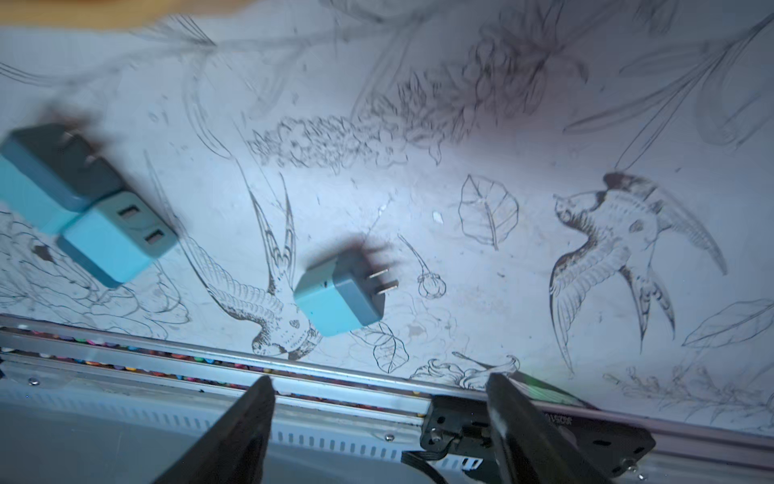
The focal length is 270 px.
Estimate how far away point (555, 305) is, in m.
0.19
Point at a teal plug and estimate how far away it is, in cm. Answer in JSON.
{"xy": [340, 291], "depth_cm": 16.2}
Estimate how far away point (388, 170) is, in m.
0.15
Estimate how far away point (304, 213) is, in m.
0.17
